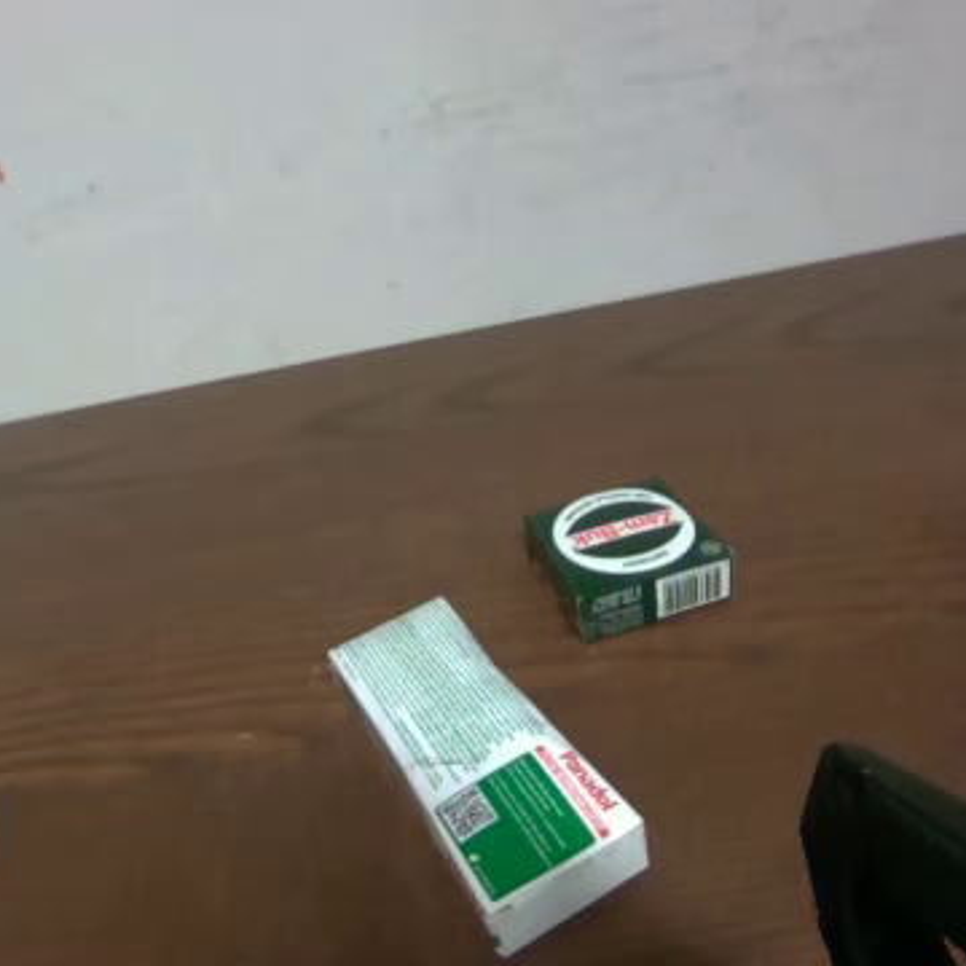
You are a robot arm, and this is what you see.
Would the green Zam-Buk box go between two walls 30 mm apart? nope
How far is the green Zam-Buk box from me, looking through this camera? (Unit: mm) roughly 339 mm
